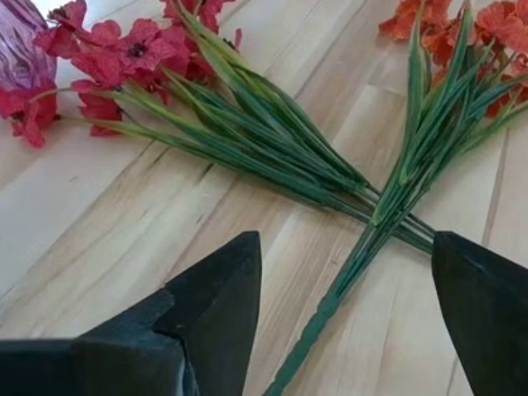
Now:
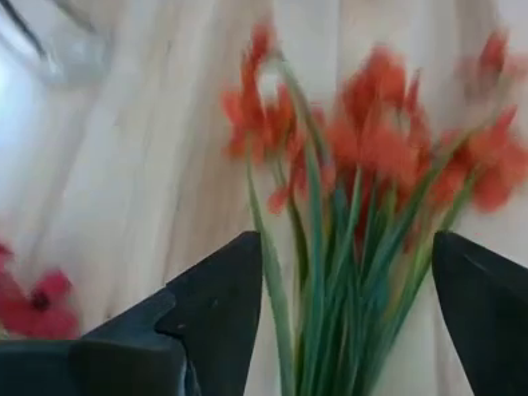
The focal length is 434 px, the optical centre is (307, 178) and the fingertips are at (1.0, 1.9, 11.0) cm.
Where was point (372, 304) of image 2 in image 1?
[473, 116]
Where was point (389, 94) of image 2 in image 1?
[524, 13]
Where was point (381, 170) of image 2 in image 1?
[508, 43]
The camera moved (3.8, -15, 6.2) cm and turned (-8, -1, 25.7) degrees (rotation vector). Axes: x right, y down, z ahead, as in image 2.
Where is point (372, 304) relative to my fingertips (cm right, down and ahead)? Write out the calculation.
Match in image 1: (473, 116)
Lens distortion: small
With the camera's turn undone = (473, 116) rotated by (8, 1, -25.7) degrees = (429, -18)
Parallax in y = -18 - 304 = -322 px
Pixels from centre = -18 - 178 = -196 px
Depth = (focal length · move down - pixels from centre · move ahead) / parallax = (434 · (-15) - (-196) · 6.2) / (-322) = (-6510 - (-1215.2)) / (-322) = -5294.8 / (-322) = 16.4 cm
Right of the camera = (x - centre x) · depth / focal length = (372 - 307) · 16.4 / 434 = 2.5 cm
Down from the camera = (y - centre y) · depth / focal length = (304 - 178) · 16.4 / 434 = 4.8 cm
Offset = (right, down, depth) - fingertips = (2.5, 4.8, 16.4) - (1.0, 1.9, 11.0) = (1.5, 2.9, 5.4) cm
Between the fingers? no
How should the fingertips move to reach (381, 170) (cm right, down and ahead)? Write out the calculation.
Match in image 1: (508, 43)
Lens distortion: small
With the camera's turn undone = (508, 43) rotated by (8, 1, -25.7) degrees = (433, -110)
Parallax in y = -110 - 170 = -280 px
Pixels from centre = -110 - 178 = -288 px
Depth = (focal length · move down - pixels from centre · move ahead) / parallax = (434 · (-15) - (-288) · 6.2) / (-280) = (-6510 - (-1785.6)) / (-280) = -4724.4 / (-280) = 16.9 cm
Right of the camera = (x - centre x) · depth / focal length = (381 - 307) · 16.9 / 434 = 2.9 cm
Down from the camera = (y - centre y) · depth / focal length = (170 - 178) · 16.9 / 434 = -0.3 cm
Offset = (right, down, depth) - fingertips = (2.9, -0.3, 16.9) - (1.0, 1.9, 11.0) = (1.9, -2.2, 5.9) cm
Between the fingers? no
